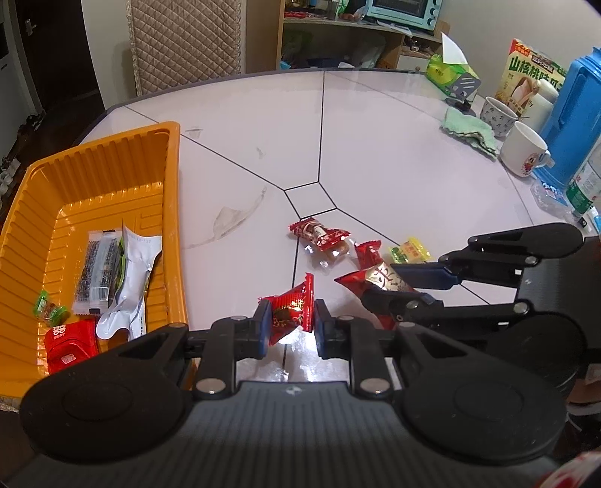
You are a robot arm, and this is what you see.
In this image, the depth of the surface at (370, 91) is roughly 20.1in.
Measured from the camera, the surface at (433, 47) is 41.7in away.
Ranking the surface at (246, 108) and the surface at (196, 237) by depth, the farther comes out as the surface at (246, 108).
